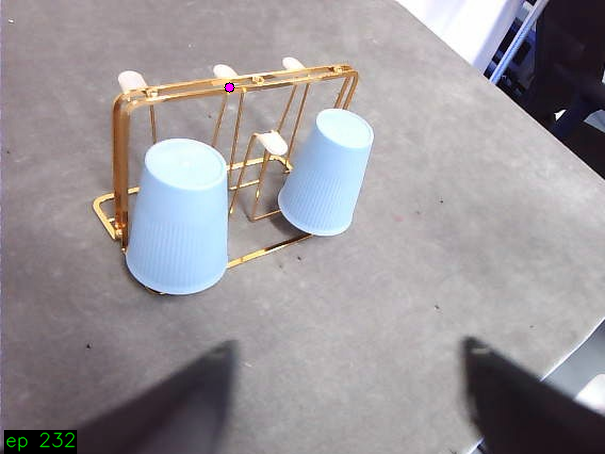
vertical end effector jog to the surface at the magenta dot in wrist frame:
Up: 6 cm
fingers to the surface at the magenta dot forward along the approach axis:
29 cm
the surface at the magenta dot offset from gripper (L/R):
Left: 9 cm
